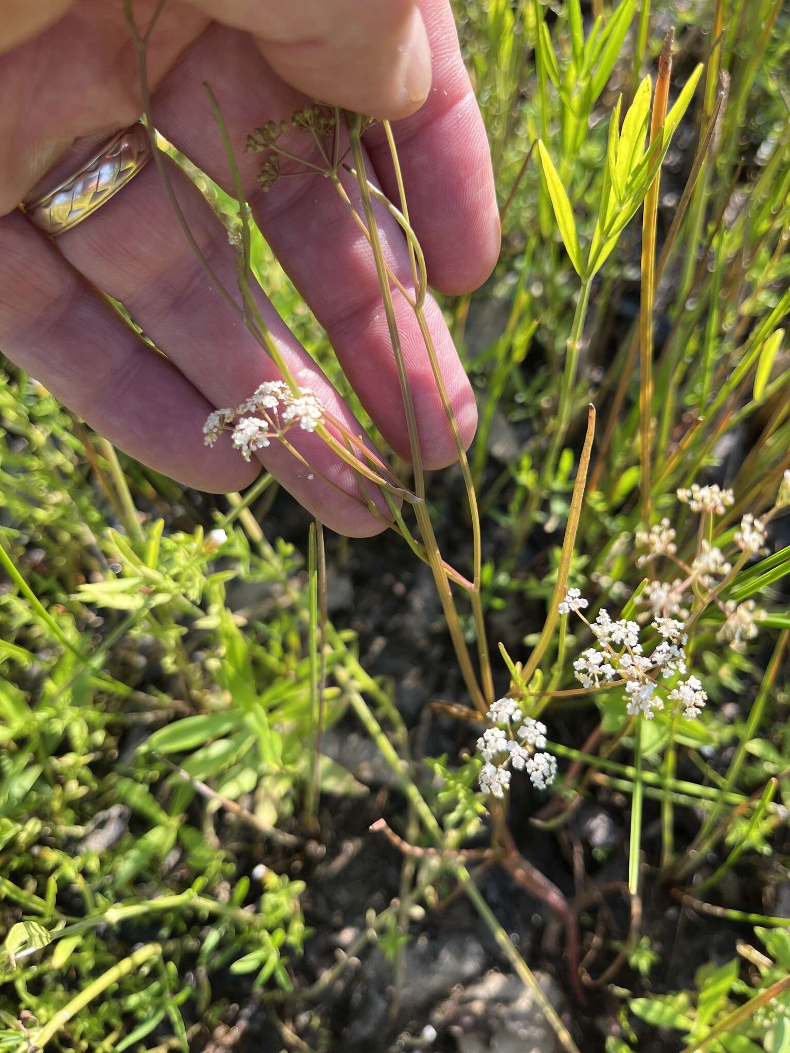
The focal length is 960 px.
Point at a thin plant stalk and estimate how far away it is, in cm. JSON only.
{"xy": [413, 430], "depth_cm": 16.3}
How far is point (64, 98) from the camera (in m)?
0.196
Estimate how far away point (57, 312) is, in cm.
21.0
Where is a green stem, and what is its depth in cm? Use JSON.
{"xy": [559, 417], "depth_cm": 19.7}
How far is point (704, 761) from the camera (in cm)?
23.3
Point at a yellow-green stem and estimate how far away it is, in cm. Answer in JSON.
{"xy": [648, 291], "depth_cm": 16.2}
